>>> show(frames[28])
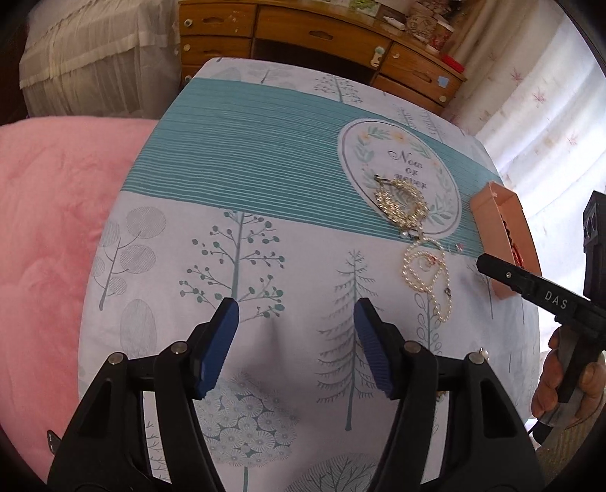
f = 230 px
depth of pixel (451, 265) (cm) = 23
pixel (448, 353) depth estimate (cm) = 19
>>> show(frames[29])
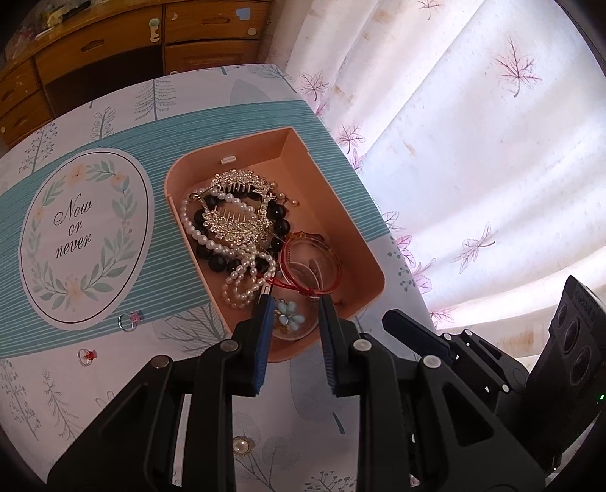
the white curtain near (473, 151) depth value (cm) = 22
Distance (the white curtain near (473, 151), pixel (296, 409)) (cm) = 35
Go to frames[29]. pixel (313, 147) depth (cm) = 28
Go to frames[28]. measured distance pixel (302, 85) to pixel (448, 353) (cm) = 42
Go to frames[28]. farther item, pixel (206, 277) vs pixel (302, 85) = pixel (302, 85)
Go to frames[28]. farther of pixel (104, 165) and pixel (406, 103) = pixel (406, 103)
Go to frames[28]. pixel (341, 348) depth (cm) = 17
